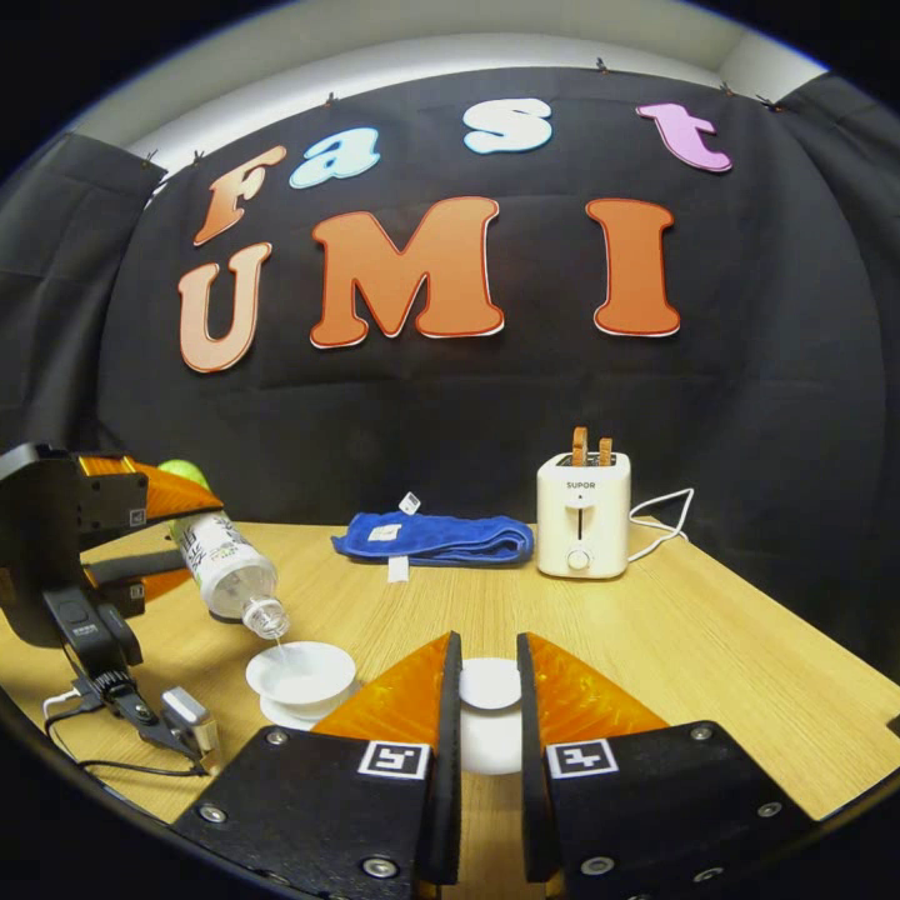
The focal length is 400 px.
Which is the more faraway one, the white toaster or the folded blue towel? Return JSON.
=> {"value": "folded blue towel"}
Is the width of the white toaster above 19 cm? Return JSON.
=> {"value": false}
Kindly provide the distance between the white toaster located at (581, 513) and the folded blue towel located at (435, 539). Measure in cm. Roughly is fine. Return JSON.
=> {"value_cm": 24}
